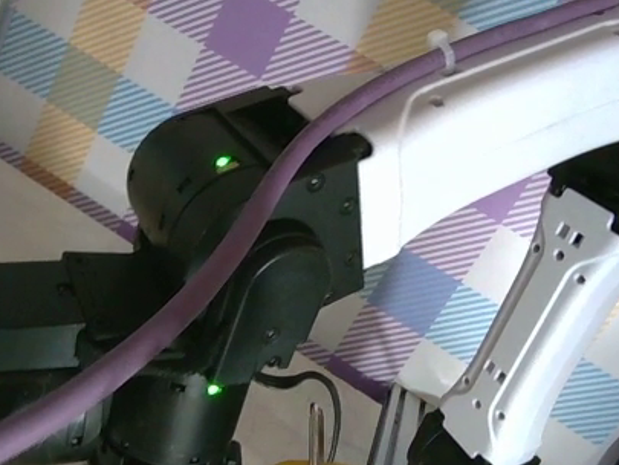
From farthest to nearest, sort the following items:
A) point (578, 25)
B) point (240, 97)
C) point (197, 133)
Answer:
point (578, 25) → point (240, 97) → point (197, 133)

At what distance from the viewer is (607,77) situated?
0.254 m

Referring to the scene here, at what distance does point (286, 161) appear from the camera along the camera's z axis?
0.186m

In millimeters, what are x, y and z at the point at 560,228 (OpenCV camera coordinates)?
(151, -2, 361)

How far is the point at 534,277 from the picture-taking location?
14.73 inches

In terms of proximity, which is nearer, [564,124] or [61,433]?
[61,433]

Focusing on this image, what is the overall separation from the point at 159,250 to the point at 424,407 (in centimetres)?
65.1

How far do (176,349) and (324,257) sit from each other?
0.058 m

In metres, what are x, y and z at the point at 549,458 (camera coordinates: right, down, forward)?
(0.316, 0.297, 0.770)

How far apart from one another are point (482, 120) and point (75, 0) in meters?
0.750

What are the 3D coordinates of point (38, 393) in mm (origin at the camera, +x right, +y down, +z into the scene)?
(-86, 51, 186)

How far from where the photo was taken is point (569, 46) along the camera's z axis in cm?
25.1

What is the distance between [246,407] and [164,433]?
0.377 m

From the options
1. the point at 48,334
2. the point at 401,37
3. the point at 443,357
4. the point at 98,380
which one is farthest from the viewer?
the point at 443,357

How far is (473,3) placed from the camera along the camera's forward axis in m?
0.706

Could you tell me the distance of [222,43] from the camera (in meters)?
0.783

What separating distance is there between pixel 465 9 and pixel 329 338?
1.452 feet

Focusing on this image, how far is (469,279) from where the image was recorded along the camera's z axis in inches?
29.75

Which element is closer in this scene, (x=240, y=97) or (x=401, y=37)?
(x=240, y=97)

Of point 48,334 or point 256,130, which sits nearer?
point 48,334

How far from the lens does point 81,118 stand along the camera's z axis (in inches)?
33.37

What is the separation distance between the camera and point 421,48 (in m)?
0.727

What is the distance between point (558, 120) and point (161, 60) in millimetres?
656
